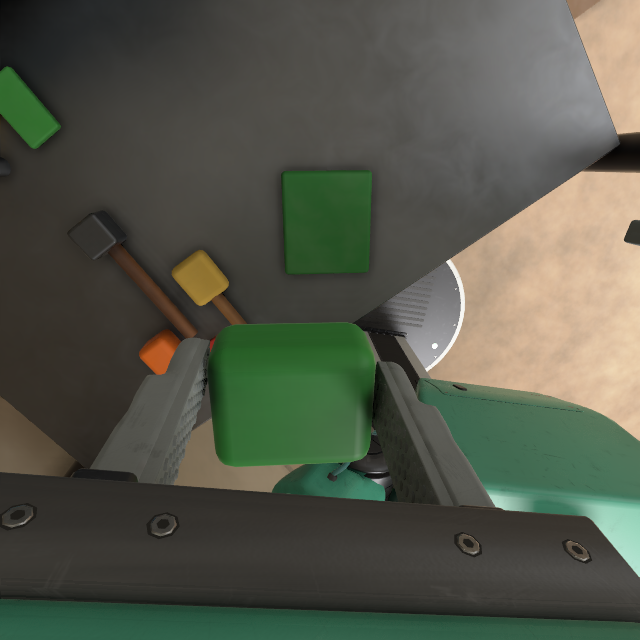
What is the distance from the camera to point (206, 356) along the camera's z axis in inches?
5.88

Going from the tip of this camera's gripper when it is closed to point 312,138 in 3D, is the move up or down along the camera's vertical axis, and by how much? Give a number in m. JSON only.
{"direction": "up", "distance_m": 0.274}

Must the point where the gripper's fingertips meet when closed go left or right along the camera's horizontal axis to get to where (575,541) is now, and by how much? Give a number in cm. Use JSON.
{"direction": "right", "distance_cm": 5.8}

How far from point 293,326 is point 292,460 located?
0.164 feet

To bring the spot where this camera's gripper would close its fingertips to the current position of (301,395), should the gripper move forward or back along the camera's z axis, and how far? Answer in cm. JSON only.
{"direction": "back", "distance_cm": 2.0}

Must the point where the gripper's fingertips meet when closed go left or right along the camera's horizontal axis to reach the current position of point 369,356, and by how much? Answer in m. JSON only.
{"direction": "right", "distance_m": 0.028}

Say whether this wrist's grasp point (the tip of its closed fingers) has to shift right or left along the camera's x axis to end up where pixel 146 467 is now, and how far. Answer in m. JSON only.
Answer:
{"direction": "left", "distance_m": 0.027}

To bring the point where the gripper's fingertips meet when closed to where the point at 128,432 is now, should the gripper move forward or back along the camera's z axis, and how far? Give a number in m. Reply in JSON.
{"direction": "back", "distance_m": 0.063}

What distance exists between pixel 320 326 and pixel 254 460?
5.5cm

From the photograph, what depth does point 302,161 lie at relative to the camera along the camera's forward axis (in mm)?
589

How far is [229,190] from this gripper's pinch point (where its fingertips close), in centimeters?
49.4

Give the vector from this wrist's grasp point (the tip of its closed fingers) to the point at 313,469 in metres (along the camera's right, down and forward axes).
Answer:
(0.004, 0.145, 0.298)

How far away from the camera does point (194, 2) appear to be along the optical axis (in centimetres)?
51.6

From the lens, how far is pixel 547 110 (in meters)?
0.587

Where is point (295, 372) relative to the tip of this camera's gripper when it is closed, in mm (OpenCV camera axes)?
(3, -3, -23)

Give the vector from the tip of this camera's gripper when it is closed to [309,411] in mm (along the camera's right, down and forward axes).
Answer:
(7, 12, -17)

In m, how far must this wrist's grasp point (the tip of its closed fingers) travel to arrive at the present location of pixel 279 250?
0.487

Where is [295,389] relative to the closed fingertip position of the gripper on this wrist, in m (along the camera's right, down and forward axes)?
(0.002, 0.003, -0.021)

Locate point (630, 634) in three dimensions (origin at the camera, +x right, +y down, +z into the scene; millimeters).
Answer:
(45, 46, 60)

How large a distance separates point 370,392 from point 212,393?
55 mm
